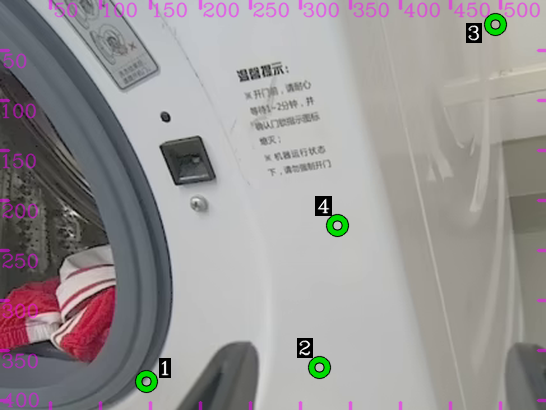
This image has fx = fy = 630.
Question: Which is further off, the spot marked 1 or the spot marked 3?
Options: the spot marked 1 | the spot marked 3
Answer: the spot marked 3

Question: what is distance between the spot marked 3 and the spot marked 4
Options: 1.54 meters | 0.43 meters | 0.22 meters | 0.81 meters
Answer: 0.81 meters

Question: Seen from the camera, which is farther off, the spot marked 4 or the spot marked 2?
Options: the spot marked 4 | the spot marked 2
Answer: the spot marked 2

